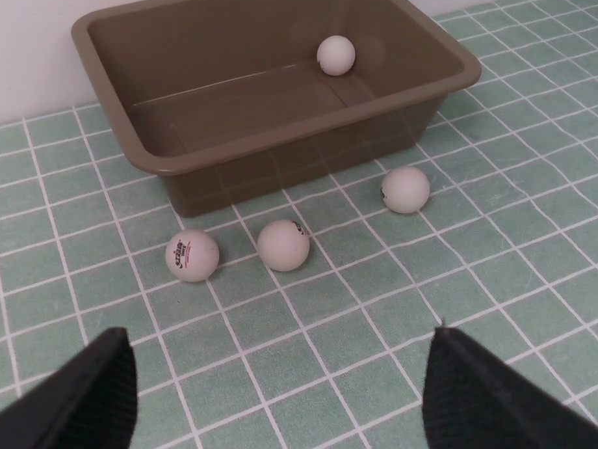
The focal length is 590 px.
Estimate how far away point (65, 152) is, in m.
0.54
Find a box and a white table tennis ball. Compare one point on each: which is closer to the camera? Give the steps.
Box: pixel (238, 122), depth ≈ 57.3 cm
White table tennis ball: pixel (281, 239), depth ≈ 42.9 cm
Compare the depths: 42.9 < 57.3
Closer to the camera: white table tennis ball
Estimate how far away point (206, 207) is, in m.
0.48
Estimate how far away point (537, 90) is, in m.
0.63
